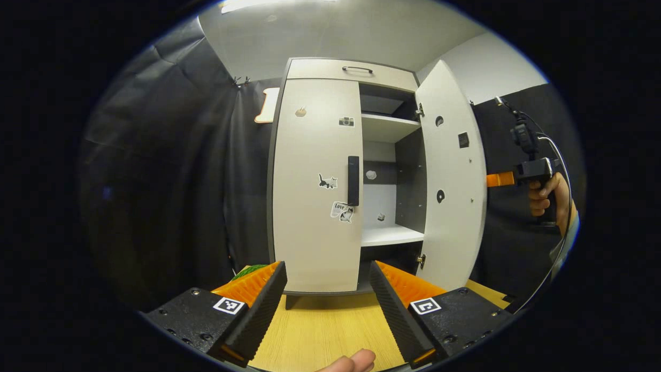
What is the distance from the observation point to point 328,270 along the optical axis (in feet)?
1.42

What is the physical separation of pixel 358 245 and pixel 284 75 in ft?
2.19

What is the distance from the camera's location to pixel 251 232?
0.81m

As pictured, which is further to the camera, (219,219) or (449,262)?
(219,219)

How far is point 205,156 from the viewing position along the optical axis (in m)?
0.63

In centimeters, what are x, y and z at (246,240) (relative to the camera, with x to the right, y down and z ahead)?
(-45.9, 33.6, 80.8)

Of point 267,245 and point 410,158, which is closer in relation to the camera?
point 410,158

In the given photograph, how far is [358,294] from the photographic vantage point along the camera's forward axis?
0.44m

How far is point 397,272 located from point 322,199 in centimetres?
33.2

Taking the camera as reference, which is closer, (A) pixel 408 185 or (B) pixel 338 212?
(B) pixel 338 212

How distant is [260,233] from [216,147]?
1.856 feet

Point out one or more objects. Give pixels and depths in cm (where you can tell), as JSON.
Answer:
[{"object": "black vertical handle", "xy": [353, 180], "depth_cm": 41.7}, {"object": "white shoe cabinet", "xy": [314, 154], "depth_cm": 44.1}, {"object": "wooden table", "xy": [319, 331]}]

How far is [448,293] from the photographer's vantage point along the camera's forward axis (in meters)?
0.06

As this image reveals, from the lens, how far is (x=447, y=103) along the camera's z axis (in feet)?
1.11

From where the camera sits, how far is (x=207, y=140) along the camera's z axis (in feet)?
2.08

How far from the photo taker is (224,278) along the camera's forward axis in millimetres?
671

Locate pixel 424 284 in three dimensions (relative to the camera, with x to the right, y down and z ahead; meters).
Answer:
(0.069, 0.081, 0.091)

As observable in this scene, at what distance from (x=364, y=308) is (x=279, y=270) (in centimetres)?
57.2
